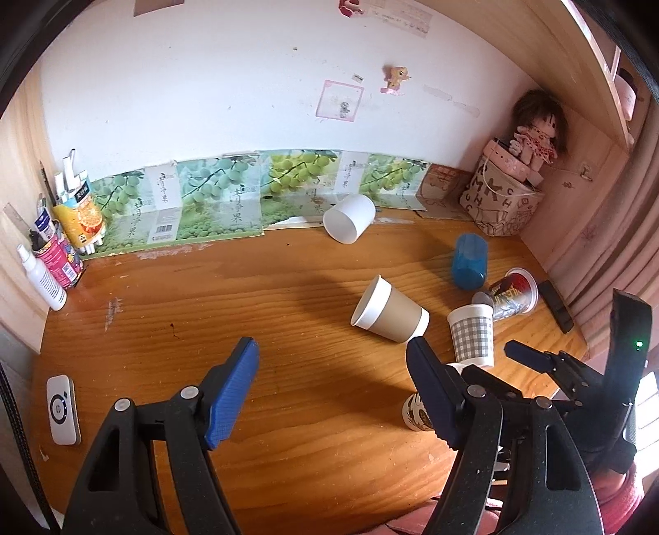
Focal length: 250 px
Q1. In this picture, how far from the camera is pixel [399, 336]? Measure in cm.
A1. It's 29.7 centimetres away.

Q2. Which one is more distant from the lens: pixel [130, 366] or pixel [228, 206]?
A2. Pixel [228, 206], it's more distant.

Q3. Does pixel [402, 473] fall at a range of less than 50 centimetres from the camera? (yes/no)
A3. yes

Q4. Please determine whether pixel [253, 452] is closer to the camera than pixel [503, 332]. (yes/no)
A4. yes

